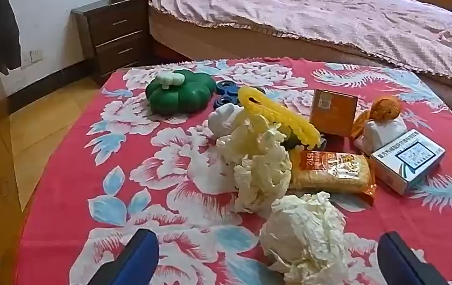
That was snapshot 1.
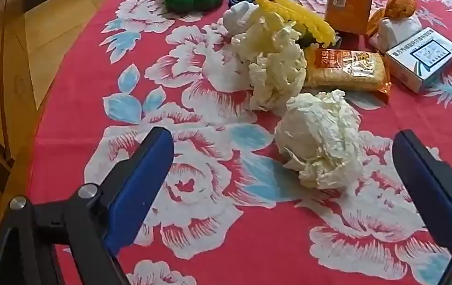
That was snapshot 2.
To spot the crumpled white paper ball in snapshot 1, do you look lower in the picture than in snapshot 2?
Yes

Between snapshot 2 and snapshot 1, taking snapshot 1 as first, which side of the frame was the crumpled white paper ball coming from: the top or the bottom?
The bottom

